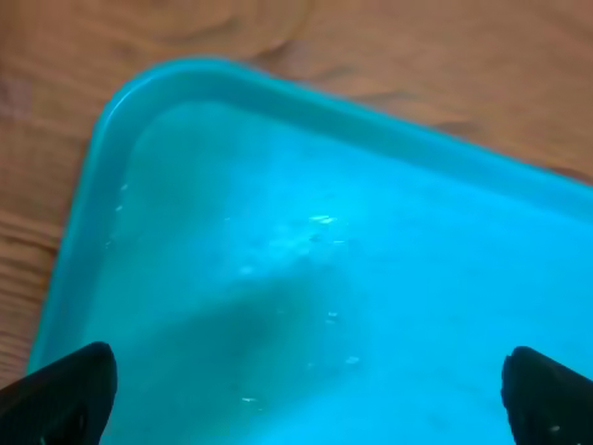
viewer distance to the surface at (493, 215) ... 228 mm
the surface at (294, 210) distance to camera ... 201 mm
closer to viewer the surface at (515, 204) vs the surface at (151, 139) ... the surface at (151, 139)
nearer of the surface at (260, 319) and the surface at (528, 263) ... the surface at (260, 319)
distance from the surface at (515, 204) to the surface at (151, 139) ... 203 mm
